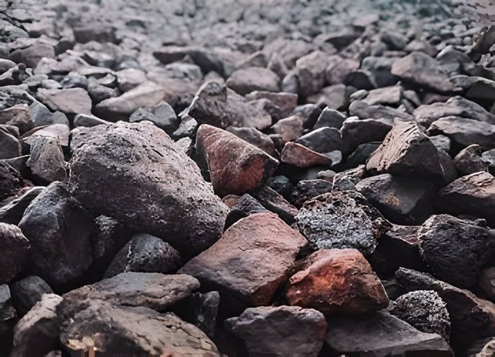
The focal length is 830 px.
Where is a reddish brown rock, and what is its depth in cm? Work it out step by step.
Pixel: (247, 261)
Edge pixels: (203, 287), (297, 231)
Span in pixels = √((297 - 203)² + (287 - 231)²) = 109 px
Actual span ≈ 17.0 cm
Depth = focal length · actual span / span in pixels = 830 · 17.0 / 109 = 129.4 cm
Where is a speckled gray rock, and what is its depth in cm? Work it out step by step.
Pixel: (342, 221)
Edge pixels: (297, 214), (389, 228)
Span in pixels = √((389 - 297)² + (228 - 214)²) = 93 px
Actual span ≈ 15.5 cm
Depth = focal length · actual span / span in pixels = 830 · 15.5 / 93 = 138.3 cm
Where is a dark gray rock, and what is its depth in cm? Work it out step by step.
Pixel: (146, 185)
Edge pixels: (73, 137), (220, 233)
Span in pixels = √((220 - 73)² + (233 - 137)²) = 176 px
Actual span ≈ 27.3 cm
Depth = focal length · actual span / span in pixels = 830 · 27.3 / 176 = 128.7 cm
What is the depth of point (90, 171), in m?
1.246
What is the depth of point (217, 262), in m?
1.276
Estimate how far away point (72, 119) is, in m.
1.653
